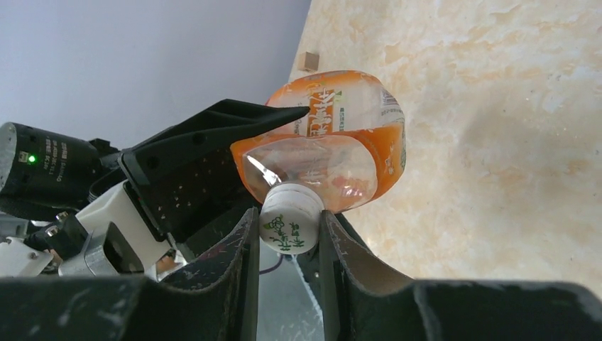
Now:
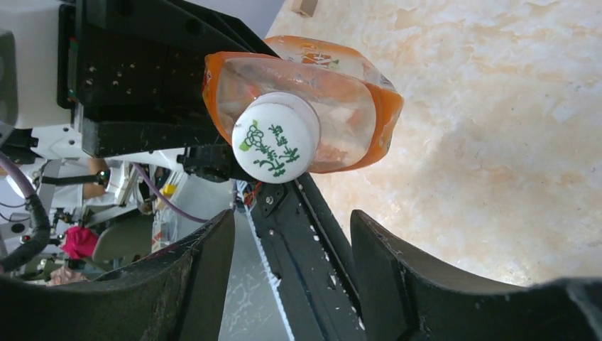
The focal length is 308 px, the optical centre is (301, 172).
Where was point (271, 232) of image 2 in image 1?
[317, 275]
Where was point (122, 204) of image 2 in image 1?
hidden
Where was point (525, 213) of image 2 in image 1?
[543, 209]
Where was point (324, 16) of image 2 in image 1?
[326, 67]
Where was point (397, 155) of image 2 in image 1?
[412, 177]
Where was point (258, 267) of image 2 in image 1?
[311, 312]
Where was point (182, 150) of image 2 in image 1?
hidden
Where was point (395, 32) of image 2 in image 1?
[387, 66]
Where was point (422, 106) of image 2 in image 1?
[425, 127]
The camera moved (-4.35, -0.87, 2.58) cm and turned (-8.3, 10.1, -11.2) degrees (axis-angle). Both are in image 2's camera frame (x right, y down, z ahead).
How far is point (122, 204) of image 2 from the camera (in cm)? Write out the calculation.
Match in image 1: hidden, so can't triangulate
Estimated depth ≈ 143.4 cm
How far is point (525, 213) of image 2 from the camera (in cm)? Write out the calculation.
Match in image 1: (543, 209)
Lens distortion: small
Corrected for the turn = (543, 209) rotated by (8.3, -10.1, 11.2) degrees = (457, 199)
Disparity in x = 457 - 525 = -68 px
Pixels from centre = 457 - 301 = 156 px
Depth = (focal length · move right - pixels from centre · move ahead) / disparity = (308 · (-4.35) - 156 · 2.58) / (-68) = (-1339.8 - 402.48) / (-68) = -1742.28 / (-68) = 25.6 cm
